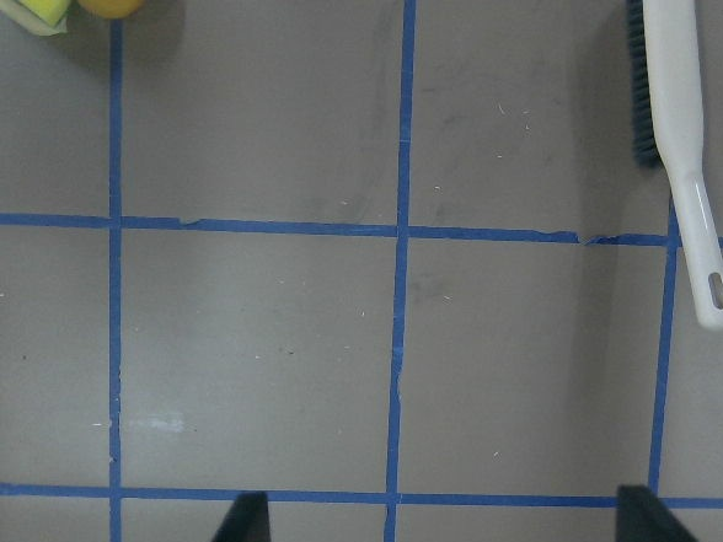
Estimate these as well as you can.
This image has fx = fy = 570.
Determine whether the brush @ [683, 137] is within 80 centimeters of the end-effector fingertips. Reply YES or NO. YES
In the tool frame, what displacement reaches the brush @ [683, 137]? 20.4 centimeters right; 15.0 centimeters up; 29.3 centimeters forward
